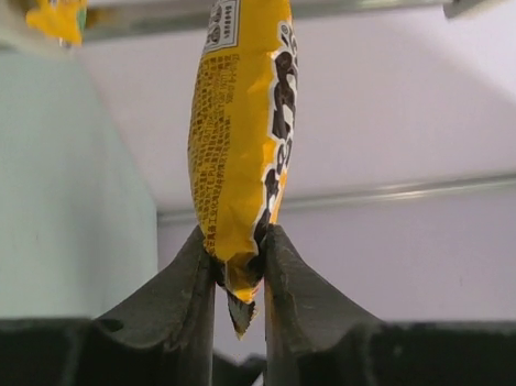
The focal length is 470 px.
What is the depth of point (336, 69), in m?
0.626
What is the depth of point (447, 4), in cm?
33.0
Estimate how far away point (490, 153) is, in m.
0.887
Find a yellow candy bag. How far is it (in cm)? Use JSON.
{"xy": [248, 68], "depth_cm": 13.5}
